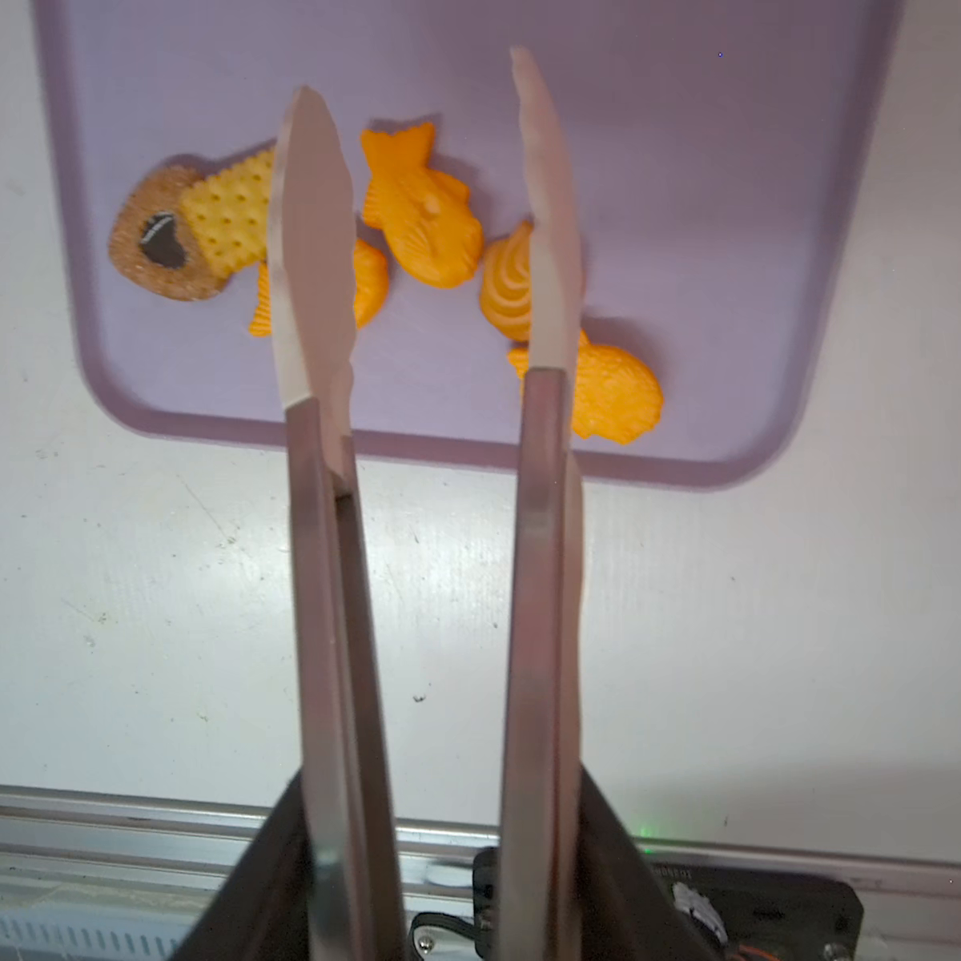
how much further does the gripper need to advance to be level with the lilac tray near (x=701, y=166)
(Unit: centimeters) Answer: 17.4 centimeters
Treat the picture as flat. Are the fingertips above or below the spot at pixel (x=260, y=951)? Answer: above
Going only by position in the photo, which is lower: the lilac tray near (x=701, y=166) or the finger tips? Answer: the finger tips
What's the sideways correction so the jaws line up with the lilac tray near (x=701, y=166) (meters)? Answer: 0.095 meters to the right
